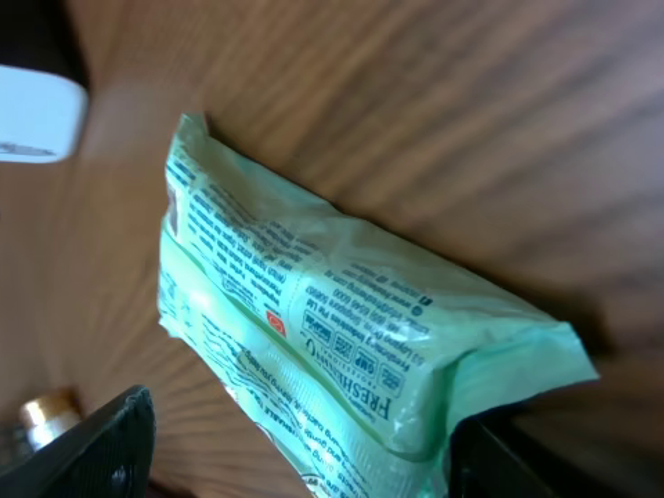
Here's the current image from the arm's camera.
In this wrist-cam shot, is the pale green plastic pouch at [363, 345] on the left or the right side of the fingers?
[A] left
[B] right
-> B
